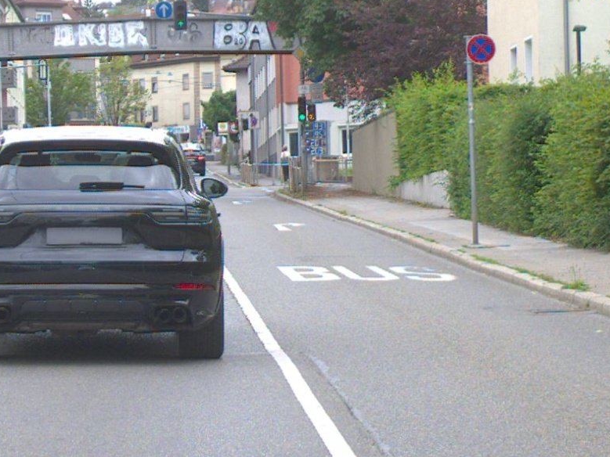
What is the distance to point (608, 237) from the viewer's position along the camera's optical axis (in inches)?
1370

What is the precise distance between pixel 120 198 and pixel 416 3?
182 ft

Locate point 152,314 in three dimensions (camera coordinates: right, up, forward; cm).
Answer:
(-101, -57, 1778)

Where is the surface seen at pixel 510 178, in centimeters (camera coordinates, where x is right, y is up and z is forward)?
(337, 82, 4418)

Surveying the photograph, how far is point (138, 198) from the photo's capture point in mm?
17768

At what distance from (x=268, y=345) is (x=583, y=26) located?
39143 mm

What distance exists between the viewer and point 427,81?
68.0 meters

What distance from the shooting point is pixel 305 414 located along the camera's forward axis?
1527cm

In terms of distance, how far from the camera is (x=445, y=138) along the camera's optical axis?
2430 inches

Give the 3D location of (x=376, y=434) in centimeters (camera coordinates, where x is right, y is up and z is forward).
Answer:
(38, -108, 1423)

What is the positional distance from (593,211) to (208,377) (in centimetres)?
1855

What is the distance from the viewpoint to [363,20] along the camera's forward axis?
73738mm

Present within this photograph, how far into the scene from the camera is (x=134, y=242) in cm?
1788

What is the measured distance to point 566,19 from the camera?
58742mm

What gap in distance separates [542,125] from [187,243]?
2291 cm

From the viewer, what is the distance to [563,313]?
2476 centimetres

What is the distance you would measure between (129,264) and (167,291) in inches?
13.0
